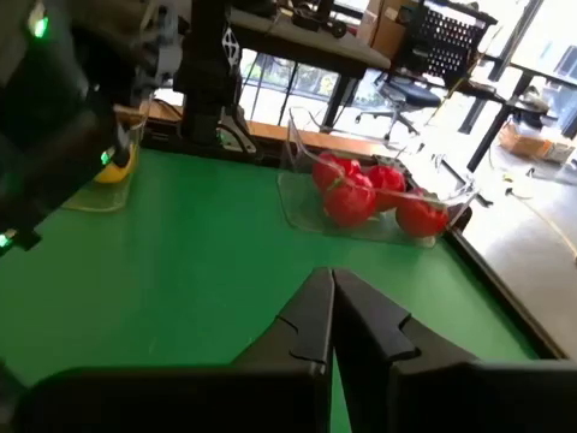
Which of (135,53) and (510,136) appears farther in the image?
(510,136)

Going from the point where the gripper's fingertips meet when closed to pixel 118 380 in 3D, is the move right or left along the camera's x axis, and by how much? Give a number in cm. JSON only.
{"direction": "left", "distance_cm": 2.9}

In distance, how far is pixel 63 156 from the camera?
0.606 ft

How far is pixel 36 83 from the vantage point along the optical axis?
14.2cm

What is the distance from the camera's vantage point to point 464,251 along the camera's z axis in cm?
54.9

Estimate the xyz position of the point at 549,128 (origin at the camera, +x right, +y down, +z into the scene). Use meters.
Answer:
(3.335, -1.128, 4.768)

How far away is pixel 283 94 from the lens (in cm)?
325.4

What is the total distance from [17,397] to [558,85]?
5.664m

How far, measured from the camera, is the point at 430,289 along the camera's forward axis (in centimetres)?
47.3

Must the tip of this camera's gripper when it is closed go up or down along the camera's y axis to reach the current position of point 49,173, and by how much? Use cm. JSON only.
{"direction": "up", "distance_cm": 3.8}

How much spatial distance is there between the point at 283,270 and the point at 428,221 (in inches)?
8.88

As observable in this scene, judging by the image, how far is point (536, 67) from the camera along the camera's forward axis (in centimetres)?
424.6

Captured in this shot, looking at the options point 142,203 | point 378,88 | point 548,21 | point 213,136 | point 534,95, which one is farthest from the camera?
point 548,21

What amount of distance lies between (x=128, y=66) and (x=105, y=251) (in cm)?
23.4

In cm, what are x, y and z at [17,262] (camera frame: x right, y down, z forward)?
(-23.2, 4.0, 33.6)

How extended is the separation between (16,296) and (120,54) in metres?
0.232

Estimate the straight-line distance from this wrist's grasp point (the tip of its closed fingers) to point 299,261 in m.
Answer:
0.339

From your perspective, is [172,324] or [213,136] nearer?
[172,324]

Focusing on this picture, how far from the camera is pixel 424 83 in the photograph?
228.3cm

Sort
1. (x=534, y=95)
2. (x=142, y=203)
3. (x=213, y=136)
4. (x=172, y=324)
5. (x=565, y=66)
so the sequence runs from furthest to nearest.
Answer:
(x=565, y=66) → (x=534, y=95) → (x=213, y=136) → (x=142, y=203) → (x=172, y=324)

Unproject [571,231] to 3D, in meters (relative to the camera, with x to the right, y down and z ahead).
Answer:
(2.390, 0.127, 3.150)

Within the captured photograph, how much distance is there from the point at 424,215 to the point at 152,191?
0.356 metres

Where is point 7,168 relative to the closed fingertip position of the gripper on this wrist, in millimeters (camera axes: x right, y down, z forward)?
(-135, -39, 60)

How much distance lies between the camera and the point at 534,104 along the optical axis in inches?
107.47

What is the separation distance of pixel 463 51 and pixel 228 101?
2.123 metres

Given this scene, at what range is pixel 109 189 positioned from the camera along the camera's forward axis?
1.478 ft

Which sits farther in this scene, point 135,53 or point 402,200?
point 402,200
